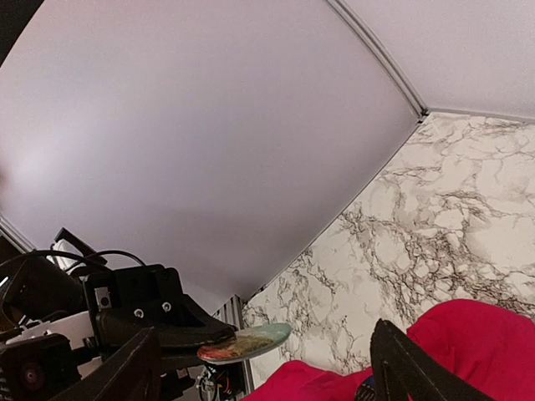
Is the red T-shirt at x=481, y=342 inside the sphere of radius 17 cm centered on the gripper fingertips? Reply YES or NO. NO
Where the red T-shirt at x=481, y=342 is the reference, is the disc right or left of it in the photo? left
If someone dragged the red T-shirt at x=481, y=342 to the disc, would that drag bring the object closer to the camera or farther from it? closer
